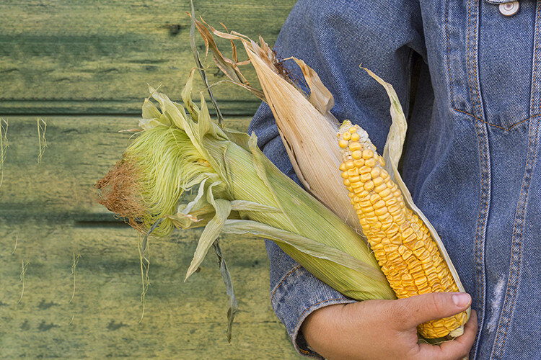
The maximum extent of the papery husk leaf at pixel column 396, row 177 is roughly 22.1 centimeters.
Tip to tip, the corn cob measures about 17.7 centimeters.
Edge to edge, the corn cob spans 4.1 centimeters.
